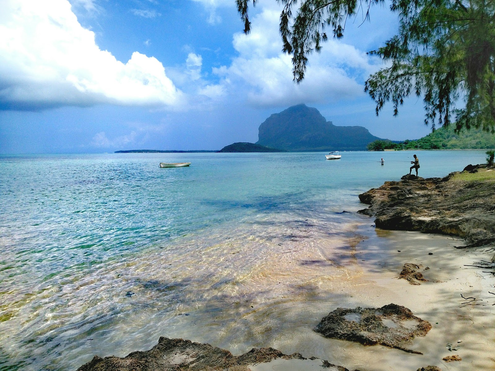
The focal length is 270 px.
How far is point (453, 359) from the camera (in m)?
2.91
